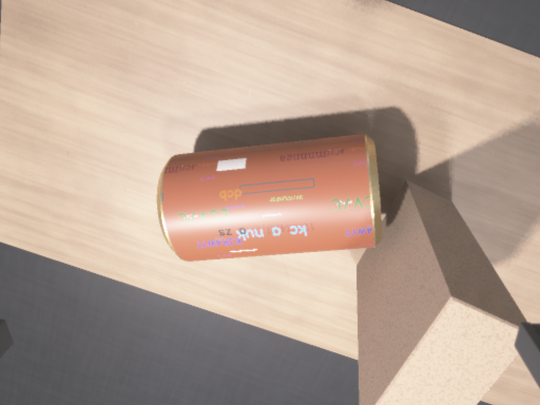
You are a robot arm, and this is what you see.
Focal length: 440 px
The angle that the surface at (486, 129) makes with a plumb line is 90°.
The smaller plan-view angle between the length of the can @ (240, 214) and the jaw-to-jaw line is 8°.
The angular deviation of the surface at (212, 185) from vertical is 52°.
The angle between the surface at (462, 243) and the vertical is 0°.
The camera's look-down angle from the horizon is 68°.
